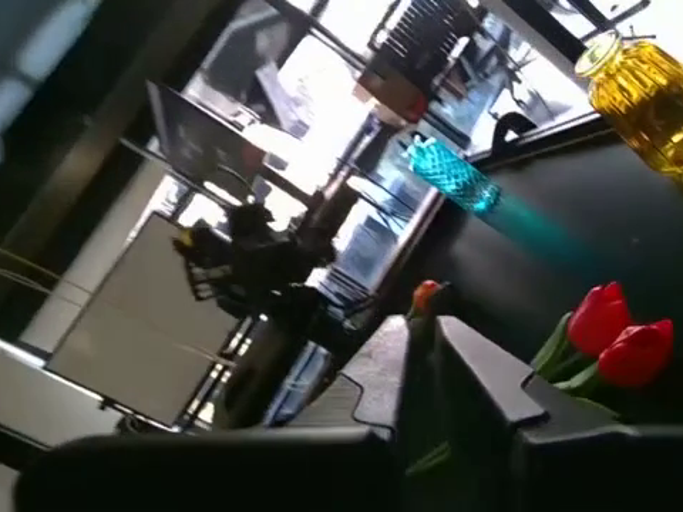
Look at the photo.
max dimension of the red tulip seen at <635, 357> (inches): 1.9
viewer distance to the red tulip seen at <635, 357> (inches): 10.0
